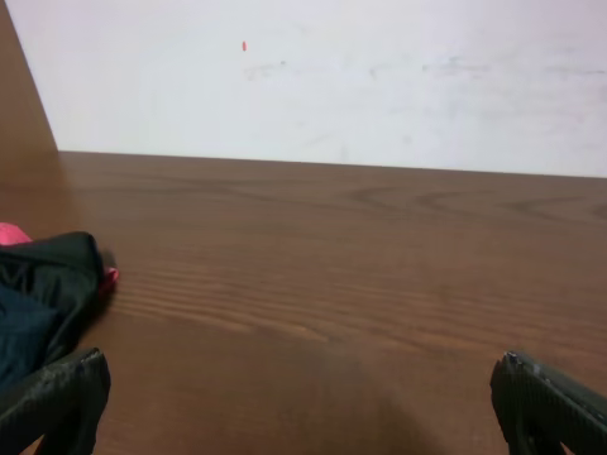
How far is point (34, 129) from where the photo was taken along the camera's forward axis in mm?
665

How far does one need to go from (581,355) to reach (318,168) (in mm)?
405

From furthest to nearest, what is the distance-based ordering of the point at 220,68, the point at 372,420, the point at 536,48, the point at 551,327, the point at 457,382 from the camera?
the point at 220,68 → the point at 536,48 → the point at 551,327 → the point at 457,382 → the point at 372,420

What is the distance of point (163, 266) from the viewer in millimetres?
418

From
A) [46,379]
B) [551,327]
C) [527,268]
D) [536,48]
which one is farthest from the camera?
[536,48]

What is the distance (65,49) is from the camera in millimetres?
618

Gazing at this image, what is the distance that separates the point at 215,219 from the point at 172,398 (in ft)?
0.808

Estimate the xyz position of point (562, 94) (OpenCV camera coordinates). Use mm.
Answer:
(332, -171, 522)

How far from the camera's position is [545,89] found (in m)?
0.523

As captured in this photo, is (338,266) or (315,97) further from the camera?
(315,97)

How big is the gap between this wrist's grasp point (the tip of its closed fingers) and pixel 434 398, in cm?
22.3

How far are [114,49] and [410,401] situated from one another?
61.2 cm

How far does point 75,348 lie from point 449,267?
1.121ft

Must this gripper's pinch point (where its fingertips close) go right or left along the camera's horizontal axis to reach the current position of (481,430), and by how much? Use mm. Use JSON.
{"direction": "right", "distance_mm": 114}

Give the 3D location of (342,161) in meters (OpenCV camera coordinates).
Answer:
(0.058, -0.101, 0.625)

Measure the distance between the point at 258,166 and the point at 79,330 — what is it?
362 millimetres

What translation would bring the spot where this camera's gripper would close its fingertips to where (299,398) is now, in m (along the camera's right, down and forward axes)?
(-0.002, 0.085, 0.189)

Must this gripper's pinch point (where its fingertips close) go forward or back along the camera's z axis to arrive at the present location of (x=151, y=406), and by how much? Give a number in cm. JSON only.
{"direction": "forward", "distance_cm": 18.6}

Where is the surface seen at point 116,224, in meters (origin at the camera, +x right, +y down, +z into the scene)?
(-0.224, -0.004, 0.492)

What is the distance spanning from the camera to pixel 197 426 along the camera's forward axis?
268 mm

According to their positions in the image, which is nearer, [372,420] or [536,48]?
[372,420]

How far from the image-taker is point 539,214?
0.487 metres

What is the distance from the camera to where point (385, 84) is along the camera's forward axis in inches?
21.94

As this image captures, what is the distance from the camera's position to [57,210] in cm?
52.7

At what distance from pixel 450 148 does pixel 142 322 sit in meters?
0.461

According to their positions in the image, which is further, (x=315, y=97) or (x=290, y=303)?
(x=315, y=97)

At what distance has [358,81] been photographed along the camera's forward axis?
562 mm
